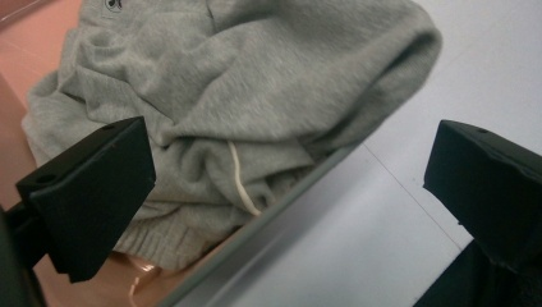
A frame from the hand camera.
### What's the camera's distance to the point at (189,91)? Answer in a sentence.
The distance from the camera to the point at (189,91) is 14.7 cm.

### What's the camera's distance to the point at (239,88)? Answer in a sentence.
The distance from the camera to the point at (239,88) is 13.0 cm.

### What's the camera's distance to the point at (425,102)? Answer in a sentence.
The distance from the camera to the point at (425,102) is 23.0 cm.

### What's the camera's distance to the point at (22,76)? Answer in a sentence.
The distance from the camera to the point at (22,76) is 21.3 cm.

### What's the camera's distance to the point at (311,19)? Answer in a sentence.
The distance from the camera to the point at (311,19) is 13.0 cm.

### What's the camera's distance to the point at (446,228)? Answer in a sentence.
The distance from the camera to the point at (446,228) is 20.5 cm.

